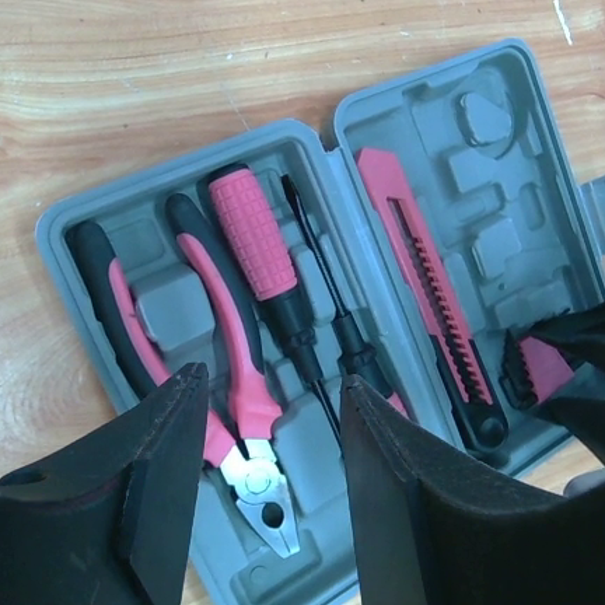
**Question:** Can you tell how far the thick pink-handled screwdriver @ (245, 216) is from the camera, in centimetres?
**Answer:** ~22.3cm

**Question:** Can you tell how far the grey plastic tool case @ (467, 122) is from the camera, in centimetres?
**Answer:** ~27.2cm

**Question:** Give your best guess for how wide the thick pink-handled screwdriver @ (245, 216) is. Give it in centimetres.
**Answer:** ~1.8cm

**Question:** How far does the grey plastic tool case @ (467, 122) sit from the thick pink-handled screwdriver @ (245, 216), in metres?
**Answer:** ~0.131m

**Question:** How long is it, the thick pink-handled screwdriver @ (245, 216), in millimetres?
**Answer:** ~124mm

